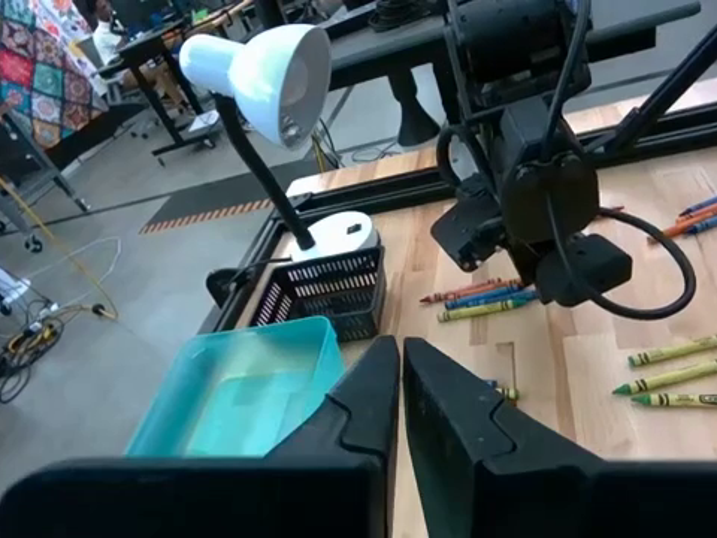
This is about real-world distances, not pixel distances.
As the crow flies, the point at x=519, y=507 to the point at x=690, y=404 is 0.39 meters.
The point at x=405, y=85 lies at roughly 2.76 meters from the camera.
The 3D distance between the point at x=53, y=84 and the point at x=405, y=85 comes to 4.57 meters.
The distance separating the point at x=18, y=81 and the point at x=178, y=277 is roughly 4.04 meters.
